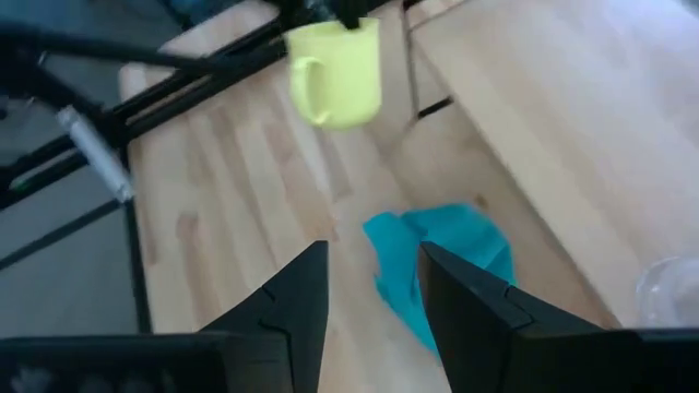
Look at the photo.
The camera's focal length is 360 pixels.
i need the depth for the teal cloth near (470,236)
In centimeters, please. 36.6 centimeters.
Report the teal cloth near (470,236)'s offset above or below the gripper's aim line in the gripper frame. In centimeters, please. 11.3 centimeters down.
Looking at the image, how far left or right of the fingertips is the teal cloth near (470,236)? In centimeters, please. 11.5 centimeters right.
